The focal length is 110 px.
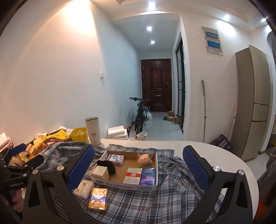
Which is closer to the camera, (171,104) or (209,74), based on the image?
(209,74)

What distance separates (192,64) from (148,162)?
149.0 cm

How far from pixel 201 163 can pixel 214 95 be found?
1.70 m

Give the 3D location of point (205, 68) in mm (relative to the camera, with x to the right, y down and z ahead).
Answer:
(1016, -699, 1238)

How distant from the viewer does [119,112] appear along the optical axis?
213.3 cm

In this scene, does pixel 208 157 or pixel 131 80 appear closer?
pixel 208 157

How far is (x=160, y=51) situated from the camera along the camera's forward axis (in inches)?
138.94

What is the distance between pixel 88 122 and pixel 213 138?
1824 mm

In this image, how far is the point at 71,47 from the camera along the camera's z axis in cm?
75.5

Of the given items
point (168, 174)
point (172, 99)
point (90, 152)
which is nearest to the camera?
point (90, 152)

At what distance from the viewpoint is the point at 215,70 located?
119.5cm

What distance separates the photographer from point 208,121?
4.610 ft

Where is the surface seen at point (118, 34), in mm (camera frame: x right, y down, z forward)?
(-408, -1697, 1743)

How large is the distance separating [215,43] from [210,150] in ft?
5.55

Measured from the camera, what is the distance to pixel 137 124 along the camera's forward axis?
6.954 feet

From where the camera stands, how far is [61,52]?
2.130ft

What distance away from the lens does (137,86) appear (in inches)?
140.57
